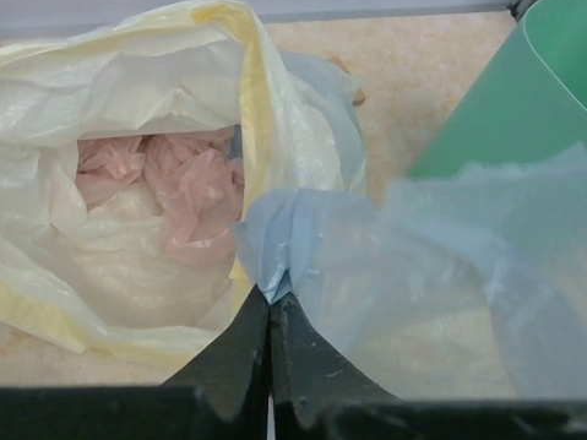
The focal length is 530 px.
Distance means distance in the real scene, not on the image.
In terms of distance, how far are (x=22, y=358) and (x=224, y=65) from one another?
312 mm

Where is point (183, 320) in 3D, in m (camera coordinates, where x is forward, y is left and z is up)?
(0.512, 0.108, -0.098)

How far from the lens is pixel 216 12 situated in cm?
40.4

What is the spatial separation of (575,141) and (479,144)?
95 mm

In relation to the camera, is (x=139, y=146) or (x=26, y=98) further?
(x=139, y=146)

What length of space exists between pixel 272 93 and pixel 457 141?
229 mm

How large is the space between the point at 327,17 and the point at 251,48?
1.388ft

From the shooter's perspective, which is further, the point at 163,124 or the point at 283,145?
the point at 163,124

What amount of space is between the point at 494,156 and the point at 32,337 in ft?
1.496

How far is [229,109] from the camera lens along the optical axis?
1.562 feet

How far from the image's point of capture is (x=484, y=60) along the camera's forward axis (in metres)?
0.839

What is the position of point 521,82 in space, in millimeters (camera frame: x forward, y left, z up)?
(450, -190, 115)

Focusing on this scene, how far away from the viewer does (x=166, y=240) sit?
1.657 feet

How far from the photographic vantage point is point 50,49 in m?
0.352

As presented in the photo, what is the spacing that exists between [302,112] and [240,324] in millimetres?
314

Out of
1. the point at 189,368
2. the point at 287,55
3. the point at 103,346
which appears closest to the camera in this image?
the point at 189,368

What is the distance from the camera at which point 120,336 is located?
1.455 feet

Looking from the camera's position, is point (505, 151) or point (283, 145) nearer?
point (283, 145)

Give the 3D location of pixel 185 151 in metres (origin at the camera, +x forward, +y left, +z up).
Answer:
(0.555, 0.114, 0.072)

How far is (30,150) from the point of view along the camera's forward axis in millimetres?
414

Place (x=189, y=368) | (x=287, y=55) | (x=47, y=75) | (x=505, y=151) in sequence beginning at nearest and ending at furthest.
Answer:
(x=189, y=368)
(x=47, y=75)
(x=505, y=151)
(x=287, y=55)

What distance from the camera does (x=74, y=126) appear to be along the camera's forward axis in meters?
0.396

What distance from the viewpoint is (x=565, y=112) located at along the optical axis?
1.392ft
